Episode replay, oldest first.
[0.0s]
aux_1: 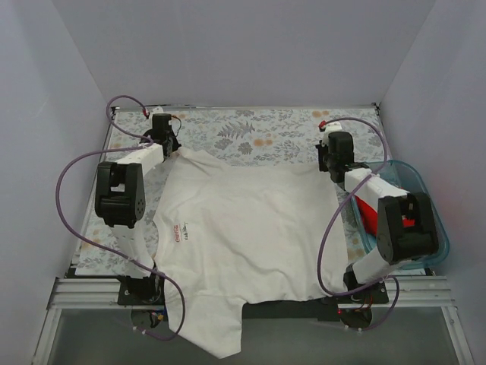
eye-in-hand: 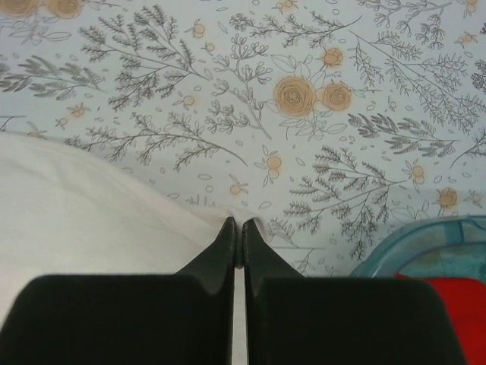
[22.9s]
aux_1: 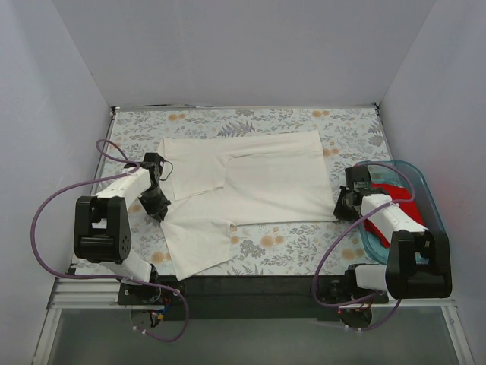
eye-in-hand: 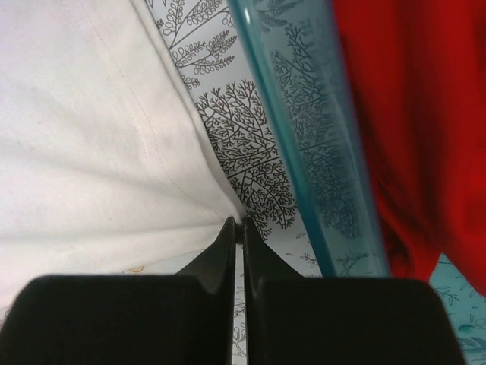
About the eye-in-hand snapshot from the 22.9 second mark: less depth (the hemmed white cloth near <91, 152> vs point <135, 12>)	Point <135, 12>
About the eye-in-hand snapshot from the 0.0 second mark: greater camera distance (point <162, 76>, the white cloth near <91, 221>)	Point <162, 76>
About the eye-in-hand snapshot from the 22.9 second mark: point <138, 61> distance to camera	126 mm
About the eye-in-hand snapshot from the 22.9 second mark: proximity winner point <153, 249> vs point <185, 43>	Point <185, 43>
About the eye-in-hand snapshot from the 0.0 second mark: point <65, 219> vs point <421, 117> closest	Point <65, 219>
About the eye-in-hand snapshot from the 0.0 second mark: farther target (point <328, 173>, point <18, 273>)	Point <328, 173>
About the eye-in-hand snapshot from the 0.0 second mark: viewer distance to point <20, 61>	255 mm
